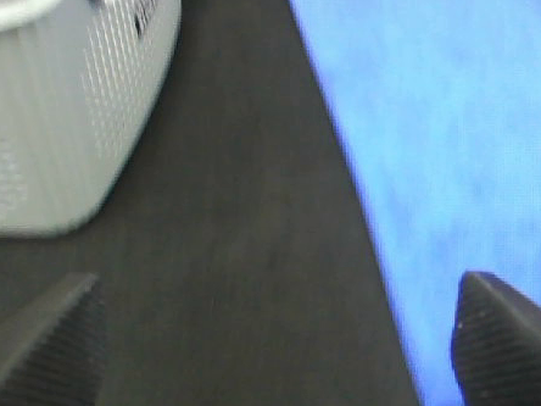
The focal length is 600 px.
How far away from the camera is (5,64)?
0.329 m

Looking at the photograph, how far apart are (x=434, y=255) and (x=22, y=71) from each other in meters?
0.312

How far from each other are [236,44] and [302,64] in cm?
7.4

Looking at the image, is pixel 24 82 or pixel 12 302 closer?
pixel 24 82

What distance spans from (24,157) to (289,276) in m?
0.197

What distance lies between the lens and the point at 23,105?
354 millimetres

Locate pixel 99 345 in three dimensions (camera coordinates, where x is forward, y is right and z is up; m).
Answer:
(0.120, -0.033, -0.027)

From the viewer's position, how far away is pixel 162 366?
15.54 inches

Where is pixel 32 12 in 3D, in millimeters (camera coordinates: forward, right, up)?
(318, -127, 102)

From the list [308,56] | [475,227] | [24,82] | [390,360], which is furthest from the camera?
[308,56]

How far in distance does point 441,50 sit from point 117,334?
0.430 meters

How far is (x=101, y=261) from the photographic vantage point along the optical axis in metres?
0.443

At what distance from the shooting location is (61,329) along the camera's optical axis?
0.328 ft

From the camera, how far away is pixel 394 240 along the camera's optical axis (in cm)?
46.6

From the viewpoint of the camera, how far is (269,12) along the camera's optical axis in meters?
0.655

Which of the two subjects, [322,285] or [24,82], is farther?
[322,285]

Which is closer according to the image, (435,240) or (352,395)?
(352,395)

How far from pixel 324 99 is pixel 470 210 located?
17.2 centimetres

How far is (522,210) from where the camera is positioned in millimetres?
490

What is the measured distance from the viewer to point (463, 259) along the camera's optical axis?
0.458 meters

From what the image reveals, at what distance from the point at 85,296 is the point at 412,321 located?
347 millimetres

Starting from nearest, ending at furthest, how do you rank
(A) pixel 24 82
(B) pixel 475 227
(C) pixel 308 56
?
(A) pixel 24 82
(B) pixel 475 227
(C) pixel 308 56

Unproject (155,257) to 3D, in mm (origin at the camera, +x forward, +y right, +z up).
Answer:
(446, -84, -40)
